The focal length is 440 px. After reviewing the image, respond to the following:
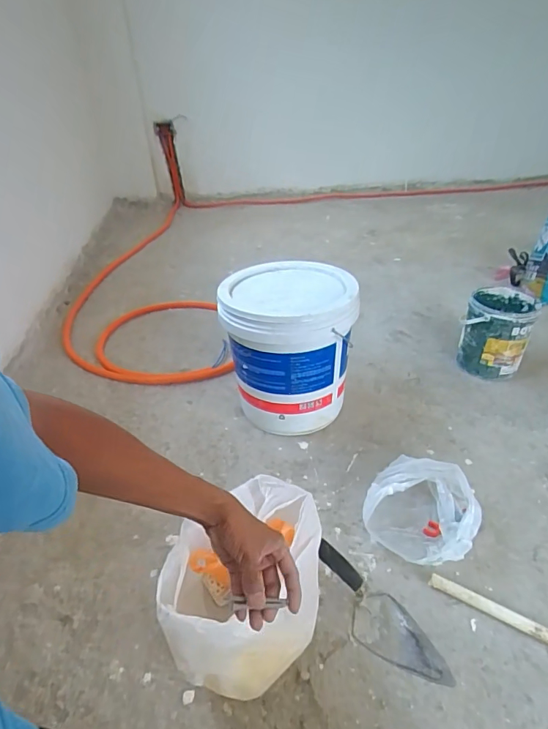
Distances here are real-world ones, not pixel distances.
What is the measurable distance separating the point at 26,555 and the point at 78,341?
83.8 centimetres

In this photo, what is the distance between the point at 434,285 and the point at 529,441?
3.112 feet

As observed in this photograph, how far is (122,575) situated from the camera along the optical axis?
76.1 cm

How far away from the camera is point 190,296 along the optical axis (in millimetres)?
1766

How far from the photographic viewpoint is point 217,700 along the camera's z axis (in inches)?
23.51

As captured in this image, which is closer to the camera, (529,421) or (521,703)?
(521,703)

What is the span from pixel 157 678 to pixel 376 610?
349 mm

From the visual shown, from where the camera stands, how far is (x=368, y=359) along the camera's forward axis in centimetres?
132.0

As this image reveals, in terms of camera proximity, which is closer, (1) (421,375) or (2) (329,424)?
(2) (329,424)

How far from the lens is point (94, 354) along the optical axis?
1.363 metres

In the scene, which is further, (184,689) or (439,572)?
(439,572)

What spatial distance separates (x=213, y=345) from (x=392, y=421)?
623 mm

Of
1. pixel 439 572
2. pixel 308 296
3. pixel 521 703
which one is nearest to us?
pixel 521 703

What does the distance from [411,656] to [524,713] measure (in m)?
0.152

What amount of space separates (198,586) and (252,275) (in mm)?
680

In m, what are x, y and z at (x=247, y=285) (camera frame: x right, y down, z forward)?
(-0.062, -0.183, 1.022)

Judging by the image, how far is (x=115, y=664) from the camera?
63.9cm

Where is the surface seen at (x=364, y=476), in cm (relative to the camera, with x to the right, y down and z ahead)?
(19.4, 23.9, 93.0)

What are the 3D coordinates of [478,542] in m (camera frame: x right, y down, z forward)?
(0.374, 0.327, 0.792)

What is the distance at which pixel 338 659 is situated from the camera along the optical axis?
638 millimetres

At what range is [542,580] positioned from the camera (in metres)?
0.729

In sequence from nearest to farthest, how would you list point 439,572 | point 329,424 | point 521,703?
point 521,703 < point 439,572 < point 329,424

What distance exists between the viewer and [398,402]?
3.726 ft
